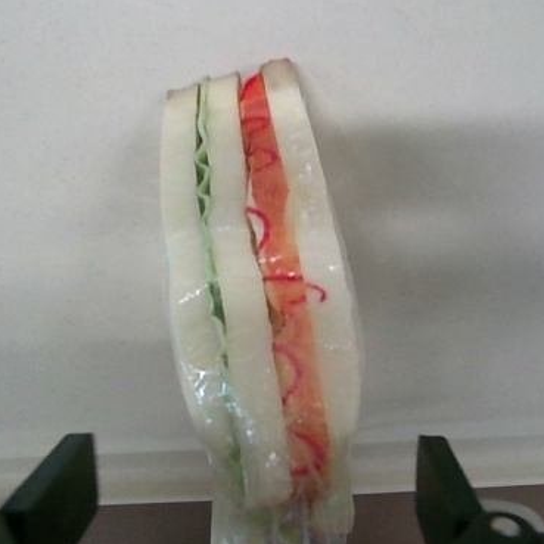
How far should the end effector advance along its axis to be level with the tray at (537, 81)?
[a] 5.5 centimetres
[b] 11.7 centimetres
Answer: a
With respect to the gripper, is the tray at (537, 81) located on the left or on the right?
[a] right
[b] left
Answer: a
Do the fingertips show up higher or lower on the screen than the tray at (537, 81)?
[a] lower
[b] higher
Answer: a
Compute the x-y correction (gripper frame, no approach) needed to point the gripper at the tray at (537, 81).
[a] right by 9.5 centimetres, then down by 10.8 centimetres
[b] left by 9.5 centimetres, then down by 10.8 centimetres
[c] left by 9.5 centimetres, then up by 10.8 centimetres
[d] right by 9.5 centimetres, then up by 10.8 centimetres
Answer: d
